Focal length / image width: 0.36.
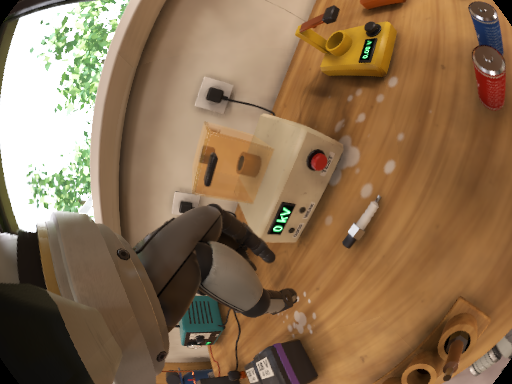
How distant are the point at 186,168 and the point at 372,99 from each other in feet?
1.587

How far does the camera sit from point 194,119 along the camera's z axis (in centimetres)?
44.9

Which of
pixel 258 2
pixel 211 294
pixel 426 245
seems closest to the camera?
pixel 211 294

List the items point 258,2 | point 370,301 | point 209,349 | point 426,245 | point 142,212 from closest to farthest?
point 426,245, point 370,301, point 258,2, point 142,212, point 209,349

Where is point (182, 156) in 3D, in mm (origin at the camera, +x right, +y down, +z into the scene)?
(-209, -101, 487)

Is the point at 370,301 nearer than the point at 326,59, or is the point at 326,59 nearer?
the point at 370,301

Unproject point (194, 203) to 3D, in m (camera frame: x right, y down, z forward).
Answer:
(-0.195, 0.036, 0.559)

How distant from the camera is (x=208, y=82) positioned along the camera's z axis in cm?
40.2

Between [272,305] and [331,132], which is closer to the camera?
[272,305]

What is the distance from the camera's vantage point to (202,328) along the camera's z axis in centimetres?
50.4

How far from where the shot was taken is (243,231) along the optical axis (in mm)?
139

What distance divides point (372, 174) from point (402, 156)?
0.048 m

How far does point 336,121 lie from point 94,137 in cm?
46.7

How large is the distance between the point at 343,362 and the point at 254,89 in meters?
0.616

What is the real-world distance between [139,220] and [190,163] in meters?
0.274

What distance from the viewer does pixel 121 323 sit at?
0.023m

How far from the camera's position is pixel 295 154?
0.711ft

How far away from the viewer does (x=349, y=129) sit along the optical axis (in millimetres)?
242

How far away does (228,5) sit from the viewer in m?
0.307

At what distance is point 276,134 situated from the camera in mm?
260

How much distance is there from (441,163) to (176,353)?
240.8cm

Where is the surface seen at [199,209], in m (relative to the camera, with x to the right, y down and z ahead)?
(-0.032, 0.010, 0.100)
